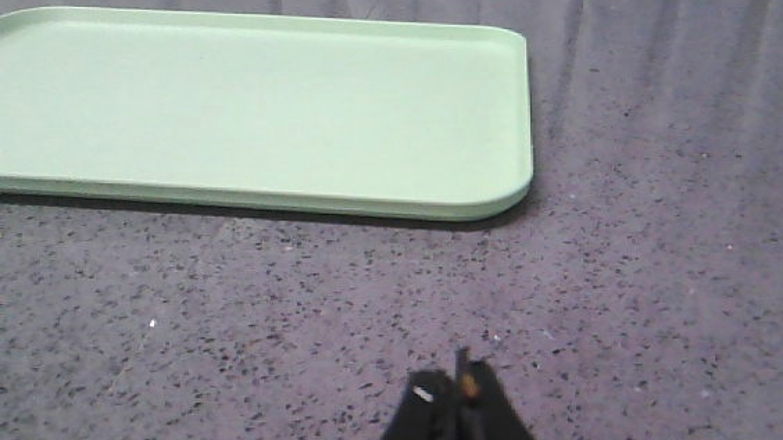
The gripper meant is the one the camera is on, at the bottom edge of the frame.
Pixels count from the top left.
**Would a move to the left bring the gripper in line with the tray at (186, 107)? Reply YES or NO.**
YES

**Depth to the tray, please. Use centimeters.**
38.1 centimetres

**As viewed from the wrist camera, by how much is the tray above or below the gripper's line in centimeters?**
0.3 centimetres up

